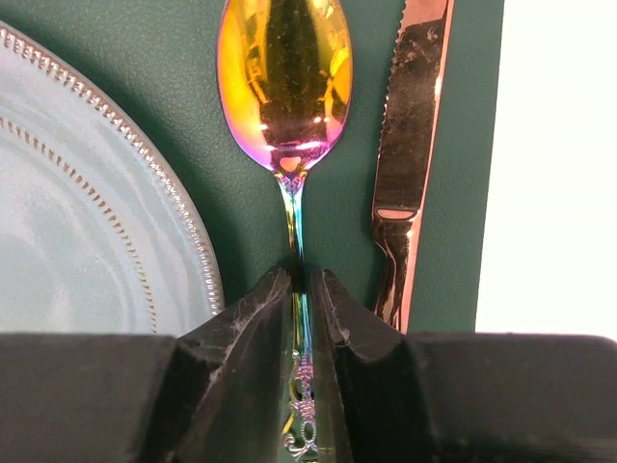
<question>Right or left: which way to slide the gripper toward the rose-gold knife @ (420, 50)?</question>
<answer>right</answer>
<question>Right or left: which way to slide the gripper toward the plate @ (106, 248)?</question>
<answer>left</answer>
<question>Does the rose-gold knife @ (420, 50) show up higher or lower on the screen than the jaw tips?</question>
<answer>higher</answer>
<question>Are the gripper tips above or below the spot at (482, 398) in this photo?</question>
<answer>above</answer>
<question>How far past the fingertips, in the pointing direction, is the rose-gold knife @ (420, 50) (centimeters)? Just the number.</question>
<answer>4.8</answer>
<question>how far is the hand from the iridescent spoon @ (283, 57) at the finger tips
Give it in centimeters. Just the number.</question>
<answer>7.9</answer>
